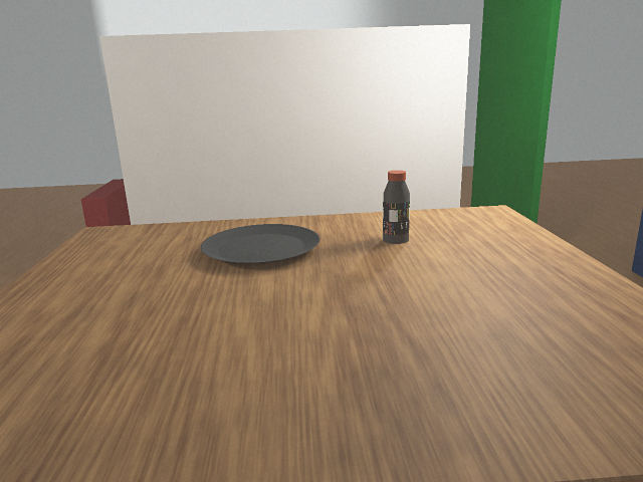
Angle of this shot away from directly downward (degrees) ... 71
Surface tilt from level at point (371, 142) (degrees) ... 90
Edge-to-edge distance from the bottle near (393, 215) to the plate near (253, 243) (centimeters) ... 11.1
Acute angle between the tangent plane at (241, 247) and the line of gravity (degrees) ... 90
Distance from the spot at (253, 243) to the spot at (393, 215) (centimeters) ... 24.4
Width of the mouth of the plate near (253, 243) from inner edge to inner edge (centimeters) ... 19.4
